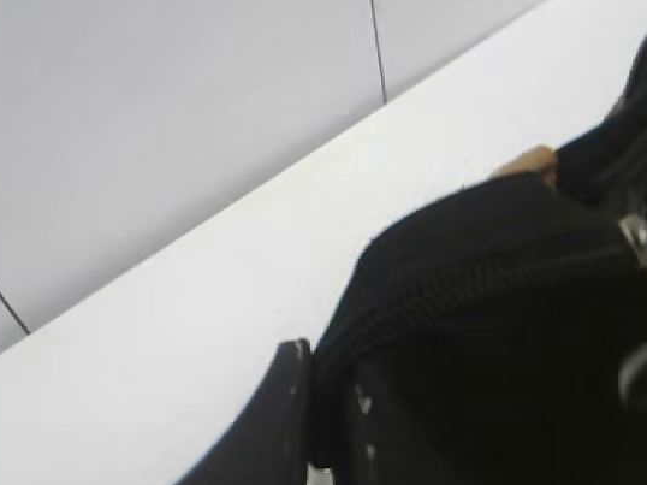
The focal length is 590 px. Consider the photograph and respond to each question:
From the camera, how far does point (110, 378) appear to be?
34.3cm

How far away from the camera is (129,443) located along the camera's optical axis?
1.012ft

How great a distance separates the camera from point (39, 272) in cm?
40.7

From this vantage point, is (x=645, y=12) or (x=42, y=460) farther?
(x=645, y=12)

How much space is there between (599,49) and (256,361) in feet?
1.49

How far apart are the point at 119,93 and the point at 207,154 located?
0.09 meters

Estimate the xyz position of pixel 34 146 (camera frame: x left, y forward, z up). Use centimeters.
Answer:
(18.8, 38.2, 6.3)

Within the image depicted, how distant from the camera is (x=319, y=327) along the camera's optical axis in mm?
353

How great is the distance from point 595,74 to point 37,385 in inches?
20.07

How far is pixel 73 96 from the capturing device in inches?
15.20

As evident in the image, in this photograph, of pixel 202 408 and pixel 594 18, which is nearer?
pixel 202 408

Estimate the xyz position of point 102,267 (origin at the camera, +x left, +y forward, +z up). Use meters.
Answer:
(0.162, 0.432, -0.018)

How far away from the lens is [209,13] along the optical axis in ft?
1.40

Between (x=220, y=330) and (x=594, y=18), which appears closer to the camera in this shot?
(x=220, y=330)

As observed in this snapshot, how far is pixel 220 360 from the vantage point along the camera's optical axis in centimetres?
34.4

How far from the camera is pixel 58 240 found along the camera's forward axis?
41.2 cm

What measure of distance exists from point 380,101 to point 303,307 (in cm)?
27.7

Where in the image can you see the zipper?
(467, 278)
